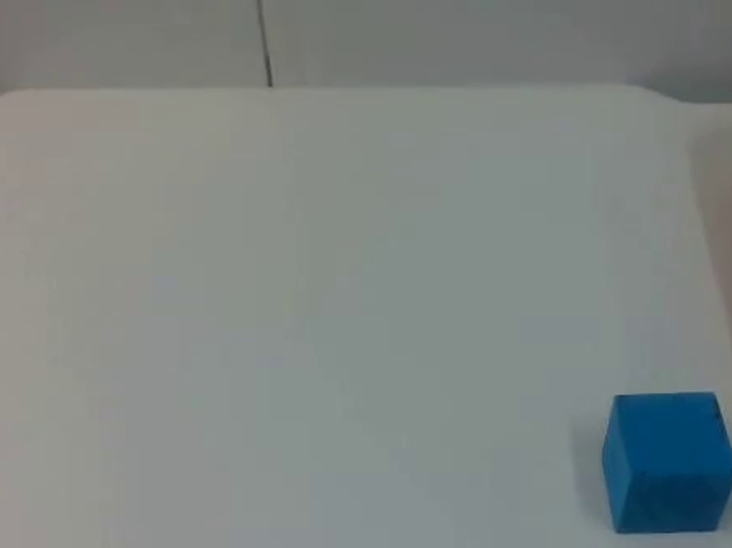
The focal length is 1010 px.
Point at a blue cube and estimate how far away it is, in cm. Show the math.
Pixel: (670, 463)
Opposite edges: (670, 394), (670, 532)
Apparent span = 532 - 394 = 138 px
Real span ~ 6.7 cm
Depth = focal length * real span / apparent span = 1010 * 6.7 / 138 = 49.0 cm
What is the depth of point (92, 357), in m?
0.572
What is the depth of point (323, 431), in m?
0.536
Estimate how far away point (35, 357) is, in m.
0.572
